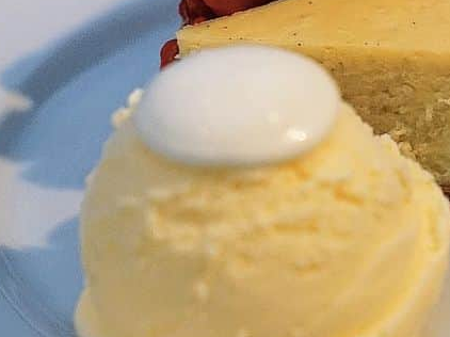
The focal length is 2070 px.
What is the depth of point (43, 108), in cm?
43.4
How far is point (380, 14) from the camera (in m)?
0.415
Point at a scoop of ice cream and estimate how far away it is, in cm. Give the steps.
Position in the image: (262, 258)
Opposite edges: (82, 255), (445, 261)
Apparent span = √((445 − 82)² + (261 − 255)²) = 363 px
Actual span ≈ 6.2 cm
Depth = focal length × actual span ÷ apparent span = 2070 × 6.2 ÷ 363 = 35.4 cm
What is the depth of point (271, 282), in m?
0.351
